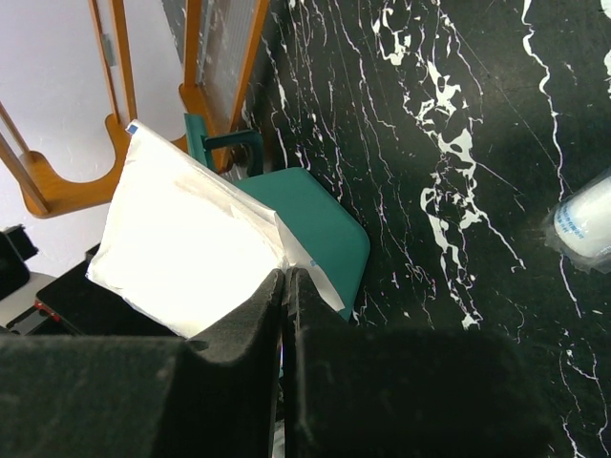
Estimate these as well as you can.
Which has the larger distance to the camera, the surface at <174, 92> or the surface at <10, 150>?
The surface at <174, 92>.

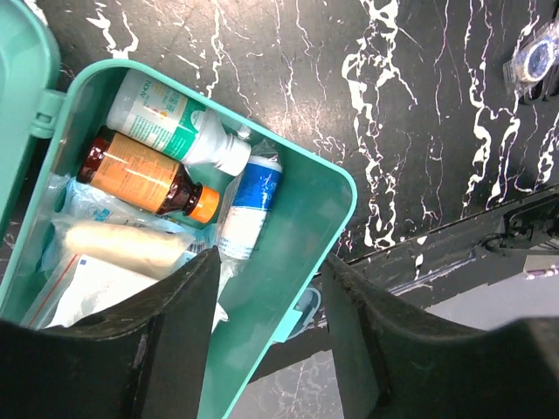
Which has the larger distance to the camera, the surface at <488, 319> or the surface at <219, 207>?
The surface at <488, 319>.

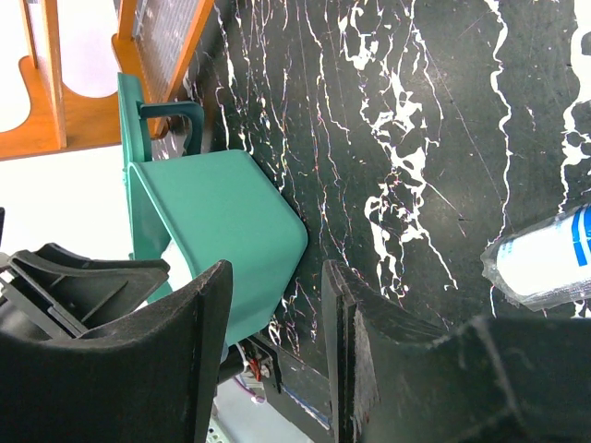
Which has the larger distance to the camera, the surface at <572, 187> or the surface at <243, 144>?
The surface at <243, 144>.

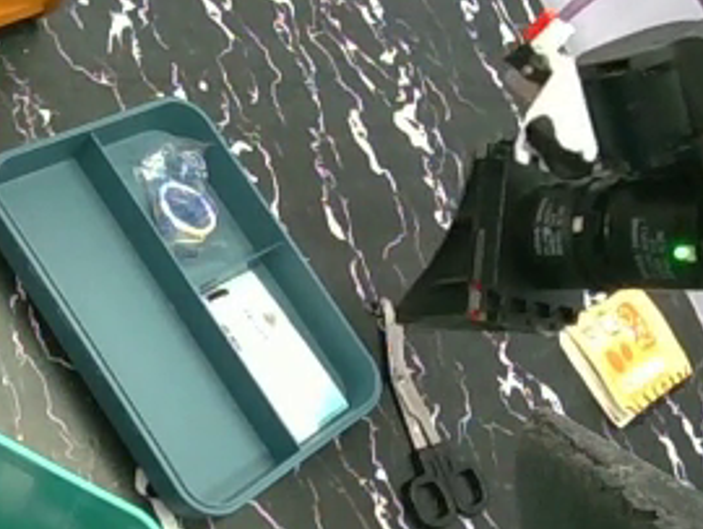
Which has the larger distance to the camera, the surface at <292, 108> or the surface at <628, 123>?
The surface at <292, 108>.

